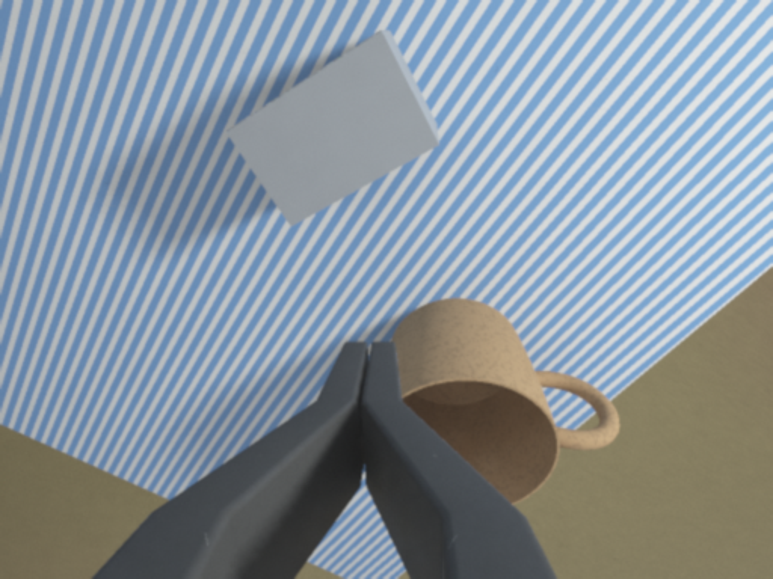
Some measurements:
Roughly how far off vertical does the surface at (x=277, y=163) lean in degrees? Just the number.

90

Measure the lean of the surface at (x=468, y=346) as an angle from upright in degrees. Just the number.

2

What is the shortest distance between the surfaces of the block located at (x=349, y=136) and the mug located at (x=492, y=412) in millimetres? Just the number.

87

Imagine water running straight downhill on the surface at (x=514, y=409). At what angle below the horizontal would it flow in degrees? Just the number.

85

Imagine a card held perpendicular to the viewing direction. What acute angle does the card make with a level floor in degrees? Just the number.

29

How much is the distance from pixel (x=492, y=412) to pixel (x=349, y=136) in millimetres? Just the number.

199

